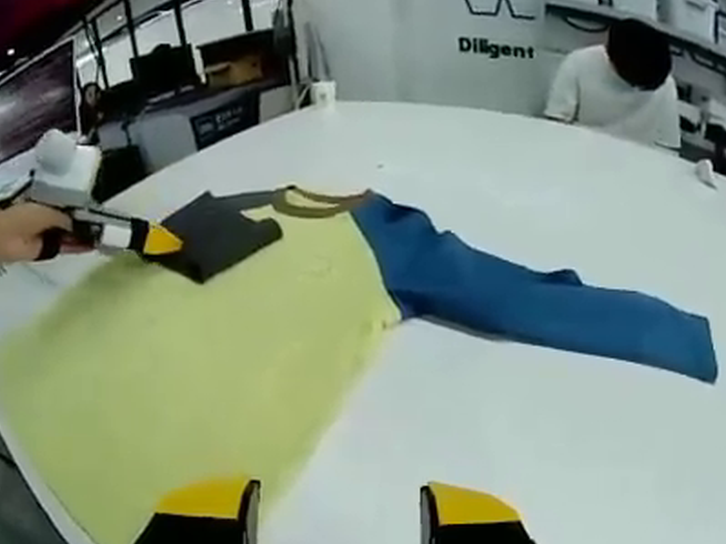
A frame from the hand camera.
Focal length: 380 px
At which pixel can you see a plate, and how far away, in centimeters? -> This photo doesn't show any plate.
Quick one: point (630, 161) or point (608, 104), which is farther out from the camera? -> point (608, 104)
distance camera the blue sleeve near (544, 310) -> Estimated at 28.4 centimetres.
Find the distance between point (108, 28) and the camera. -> Somewhere near 363.9 centimetres.
